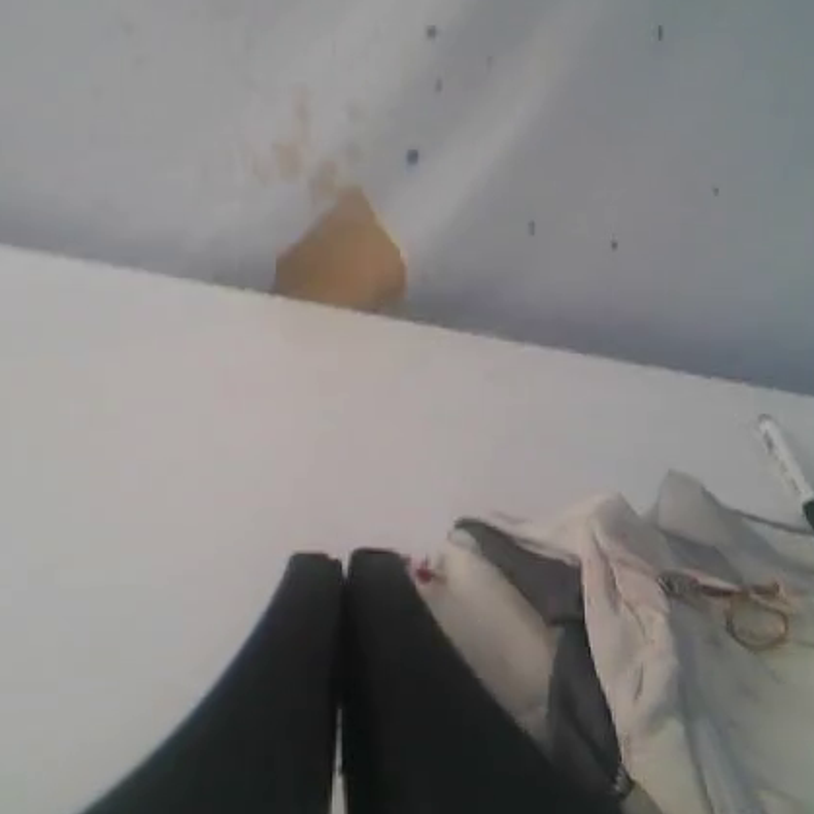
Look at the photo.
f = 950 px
[request] Estimate the sideways and vertical offset of the bag at (727, 692) from the gripper's line of sight. [cm] Positive means right and down.
[reply] (15.8, 19.6)
[request] how much further forward from the jaw tips to the bag at (727, 692)
[cm]
[reply] 22.0
